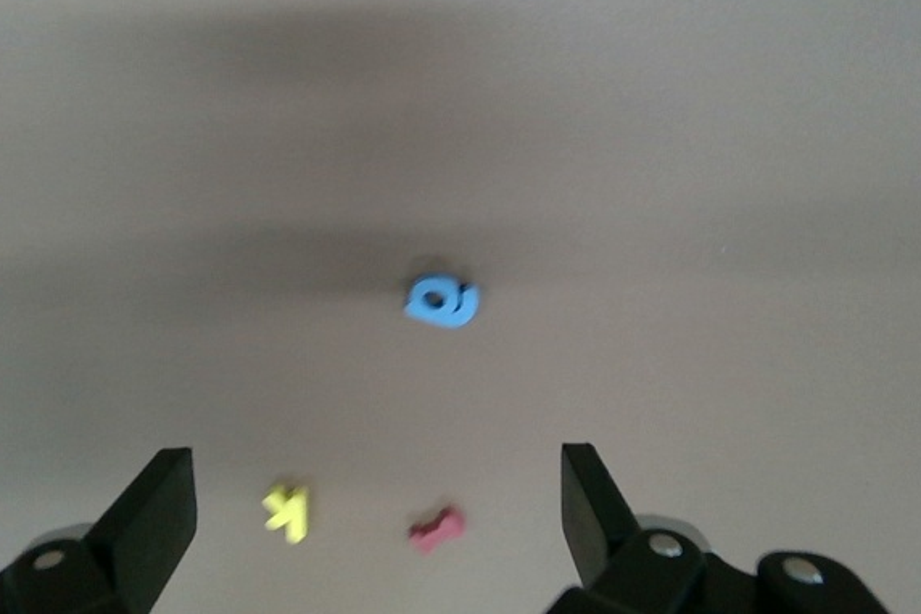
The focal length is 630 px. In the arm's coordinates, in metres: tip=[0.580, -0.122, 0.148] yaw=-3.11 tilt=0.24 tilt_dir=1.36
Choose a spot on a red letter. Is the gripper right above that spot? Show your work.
Red letter: pixel (437, 531)
Where the gripper would land: (410, 246)
Gap right in the picture: about 0.012 m
Gap up in the picture: about -0.175 m
Picture right, in the arm's axes = (cos(yaw), sin(yaw)) = (cos(-3.11), sin(-3.11)) = (-1.000, -0.032)
Picture up, in the arm's axes = (-sin(yaw), cos(yaw)) = (0.032, -1.000)
Move = gap right * picture right + gap up * picture up = 0.012 * (-1.000, -0.032) + (-0.175) * (0.032, -1.000) = (-0.018, 0.175) m
Target = tip + move = (0.580, -0.122) + (-0.018, 0.175) = (0.562, 0.053) m
Distance to move = sqrt((-0.018)^2 + 0.175^2) = 0.176 m
Lined up (within 0.02 m)? 0.176 >= 0.02, so no
